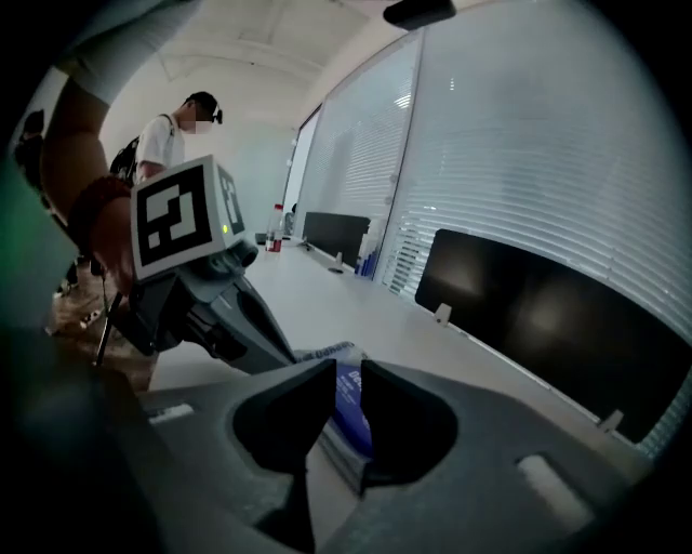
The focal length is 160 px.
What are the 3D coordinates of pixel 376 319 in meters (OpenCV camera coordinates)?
(0.068, 0.101, 0.374)

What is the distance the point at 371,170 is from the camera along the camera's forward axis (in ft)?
2.21

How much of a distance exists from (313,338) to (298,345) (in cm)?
3.2

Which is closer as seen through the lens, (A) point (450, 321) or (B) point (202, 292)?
(B) point (202, 292)

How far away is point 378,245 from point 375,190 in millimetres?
250

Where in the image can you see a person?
(174, 126)

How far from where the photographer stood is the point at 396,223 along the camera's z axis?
0.58 m

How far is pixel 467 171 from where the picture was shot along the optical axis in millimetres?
357

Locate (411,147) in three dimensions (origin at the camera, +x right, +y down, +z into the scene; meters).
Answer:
(0.239, -0.486, 0.498)

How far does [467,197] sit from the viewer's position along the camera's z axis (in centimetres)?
36.9

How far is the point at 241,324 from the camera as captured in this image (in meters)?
0.11

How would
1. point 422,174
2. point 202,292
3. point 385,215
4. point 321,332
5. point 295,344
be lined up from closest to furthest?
point 202,292, point 295,344, point 321,332, point 422,174, point 385,215

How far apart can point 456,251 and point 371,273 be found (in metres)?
0.34

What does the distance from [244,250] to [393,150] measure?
71.6 centimetres

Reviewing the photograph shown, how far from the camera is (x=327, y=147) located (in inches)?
40.39

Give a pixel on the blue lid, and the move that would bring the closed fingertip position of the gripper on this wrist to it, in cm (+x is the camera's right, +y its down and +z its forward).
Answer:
[351,406], offset (1.1, 7.5, 3.0)

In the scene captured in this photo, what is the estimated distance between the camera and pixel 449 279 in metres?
0.39

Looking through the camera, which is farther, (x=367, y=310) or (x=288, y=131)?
(x=288, y=131)

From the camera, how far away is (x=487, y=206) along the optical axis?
0.33 m
